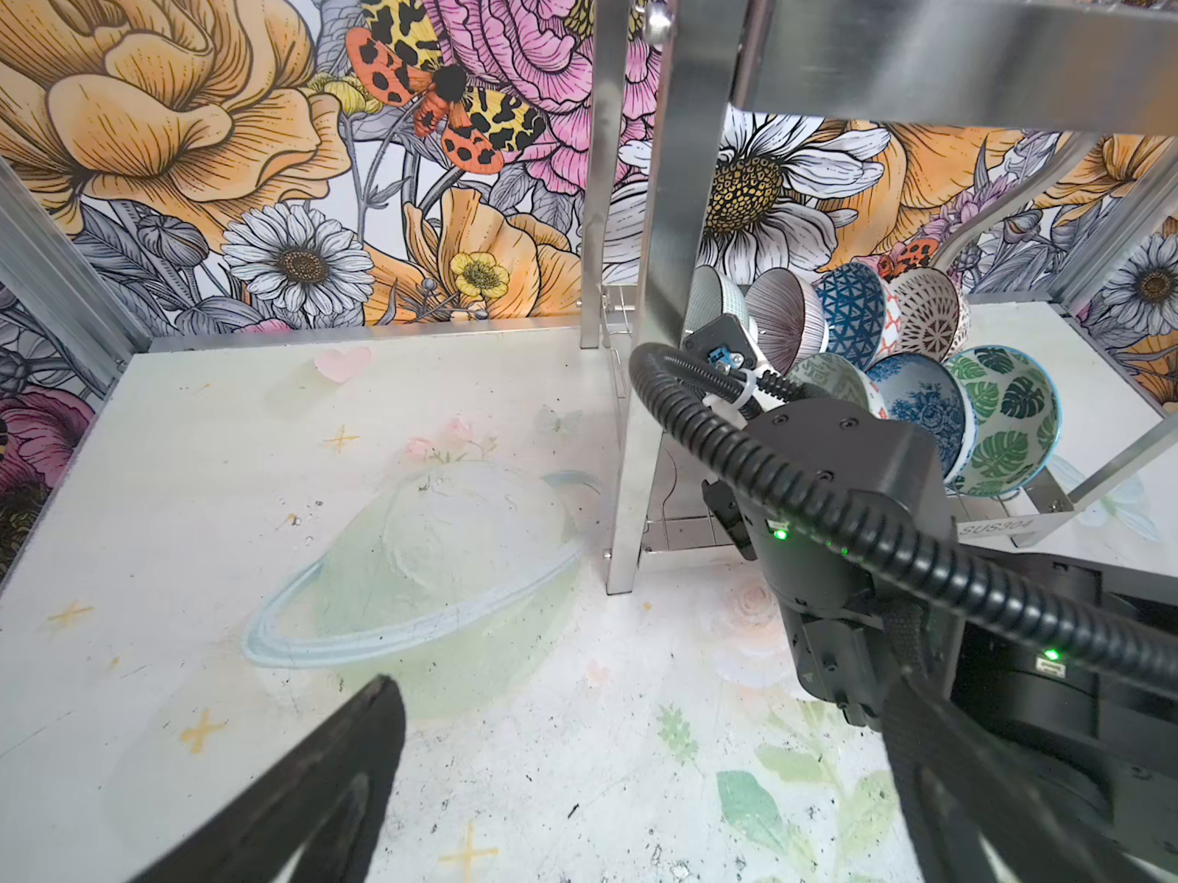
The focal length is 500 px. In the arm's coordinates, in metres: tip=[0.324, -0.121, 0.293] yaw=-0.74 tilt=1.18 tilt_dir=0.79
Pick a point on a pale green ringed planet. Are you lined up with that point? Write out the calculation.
Pale green ringed planet: pixel (433, 565)
Spot straight below the gripper: (595, 832)
Gap right in the picture ~ -0.136 m
Gap up in the picture ~ 0.158 m
Picture right, in the arm's axes = (cos(yaw), sin(yaw)) = (cos(-0.74), sin(-0.74)) = (0.738, -0.674)
Picture up, in the arm's axes = (-sin(yaw), cos(yaw)) = (0.674, 0.738)
Move = gap right * picture right + gap up * picture up = -0.136 * (0.738, -0.674) + 0.158 * (0.674, 0.738) = (0.006, 0.208) m
New position = tip + move = (0.324, -0.121) + (0.006, 0.208) = (0.330, 0.087) m
Distance to move = sqrt(0.006**2 + 0.208**2) = 0.208 m
Lined up (within 0.02 m)? 0.208 >= 0.02, so no
